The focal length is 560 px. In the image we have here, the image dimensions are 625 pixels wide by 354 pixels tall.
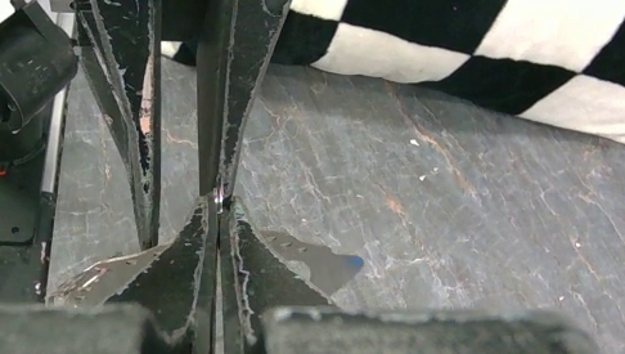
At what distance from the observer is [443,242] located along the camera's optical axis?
592mm

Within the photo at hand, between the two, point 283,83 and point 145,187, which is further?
point 283,83

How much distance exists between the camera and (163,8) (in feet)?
0.59

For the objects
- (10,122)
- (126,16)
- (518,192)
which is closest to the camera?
(126,16)

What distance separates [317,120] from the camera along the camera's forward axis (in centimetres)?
61.9

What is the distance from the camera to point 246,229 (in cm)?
11.7

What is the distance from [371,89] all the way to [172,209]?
0.973 ft

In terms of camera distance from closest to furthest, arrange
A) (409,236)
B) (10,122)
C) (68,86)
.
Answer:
(10,122)
(68,86)
(409,236)

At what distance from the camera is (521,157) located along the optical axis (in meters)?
0.70

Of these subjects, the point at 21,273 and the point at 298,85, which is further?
the point at 298,85

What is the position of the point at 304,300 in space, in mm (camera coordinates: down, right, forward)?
(18, -2, 82)

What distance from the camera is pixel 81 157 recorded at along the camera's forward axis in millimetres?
489

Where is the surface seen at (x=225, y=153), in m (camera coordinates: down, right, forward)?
(-0.007, -0.026, 0.161)

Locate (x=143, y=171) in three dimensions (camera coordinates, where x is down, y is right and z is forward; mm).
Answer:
(-1, -48, 154)

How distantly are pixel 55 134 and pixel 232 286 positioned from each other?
1.520ft

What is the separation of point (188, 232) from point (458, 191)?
55.7 cm

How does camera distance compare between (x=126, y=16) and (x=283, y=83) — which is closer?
(x=126, y=16)

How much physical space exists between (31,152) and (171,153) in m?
0.13

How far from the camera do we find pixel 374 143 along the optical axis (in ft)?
2.07

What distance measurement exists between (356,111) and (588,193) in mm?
295

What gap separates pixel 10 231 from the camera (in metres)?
0.42

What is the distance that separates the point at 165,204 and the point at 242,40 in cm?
37.4

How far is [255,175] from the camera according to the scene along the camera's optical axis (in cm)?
55.0
